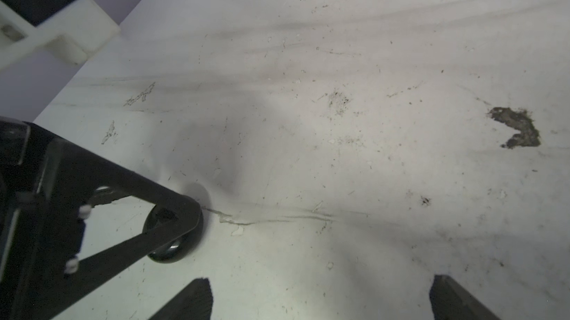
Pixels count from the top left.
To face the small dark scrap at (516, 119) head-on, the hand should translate 12.7 centimetres to the right and 4.0 centimetres up.
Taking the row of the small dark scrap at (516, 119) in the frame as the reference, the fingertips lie below it.
